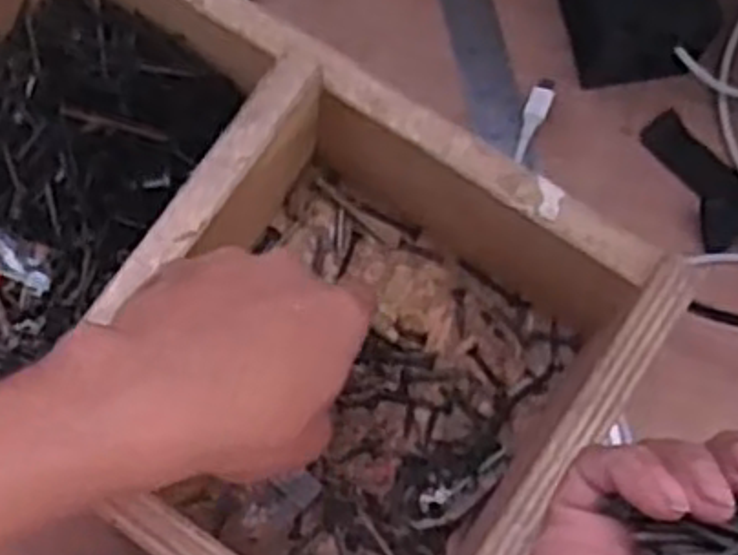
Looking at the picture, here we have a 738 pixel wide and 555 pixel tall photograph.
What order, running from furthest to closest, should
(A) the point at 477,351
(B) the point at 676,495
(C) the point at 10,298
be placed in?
(A) the point at 477,351
(C) the point at 10,298
(B) the point at 676,495

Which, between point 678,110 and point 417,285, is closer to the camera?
point 417,285

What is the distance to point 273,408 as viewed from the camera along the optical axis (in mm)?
358

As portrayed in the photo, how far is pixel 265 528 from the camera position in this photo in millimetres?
491

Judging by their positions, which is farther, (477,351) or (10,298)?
(477,351)

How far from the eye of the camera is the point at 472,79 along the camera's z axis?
598 mm

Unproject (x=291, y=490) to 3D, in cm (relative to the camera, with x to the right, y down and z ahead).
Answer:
(-3.5, 9.6, 49.3)

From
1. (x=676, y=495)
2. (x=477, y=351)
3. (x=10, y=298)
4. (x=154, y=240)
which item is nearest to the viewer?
(x=676, y=495)

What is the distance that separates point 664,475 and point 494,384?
0.625 ft

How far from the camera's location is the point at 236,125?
44.2 centimetres

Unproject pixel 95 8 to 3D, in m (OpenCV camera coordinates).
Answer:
(-0.135, -0.133, 0.527)

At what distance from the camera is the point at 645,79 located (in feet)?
1.955

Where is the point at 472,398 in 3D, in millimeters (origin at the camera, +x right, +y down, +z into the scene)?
(48, 57, 522)

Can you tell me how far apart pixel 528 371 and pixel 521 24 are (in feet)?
0.651

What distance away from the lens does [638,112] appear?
593 millimetres

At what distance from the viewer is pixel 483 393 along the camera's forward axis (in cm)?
52.3

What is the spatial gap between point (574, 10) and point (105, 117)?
0.259 m

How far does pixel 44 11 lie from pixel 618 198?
30.7 centimetres

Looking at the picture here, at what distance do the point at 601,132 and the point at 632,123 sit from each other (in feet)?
0.054

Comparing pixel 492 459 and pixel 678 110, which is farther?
pixel 678 110

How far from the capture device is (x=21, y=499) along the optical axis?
312 mm

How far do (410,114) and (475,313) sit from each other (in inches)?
4.51

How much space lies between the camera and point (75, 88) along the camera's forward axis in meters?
0.499
